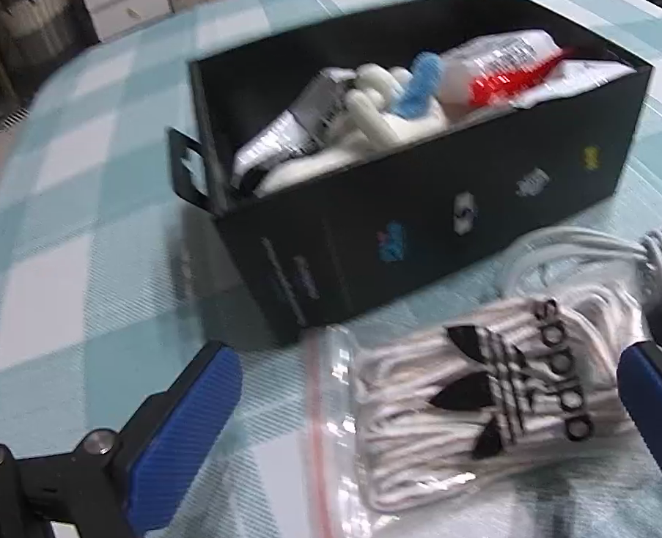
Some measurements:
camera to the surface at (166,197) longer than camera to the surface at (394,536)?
Yes
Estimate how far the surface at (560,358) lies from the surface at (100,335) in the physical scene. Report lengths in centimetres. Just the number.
19
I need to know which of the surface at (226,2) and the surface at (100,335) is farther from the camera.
surface at (226,2)
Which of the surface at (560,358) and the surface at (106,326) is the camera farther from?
surface at (106,326)
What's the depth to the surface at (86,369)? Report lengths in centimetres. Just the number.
19
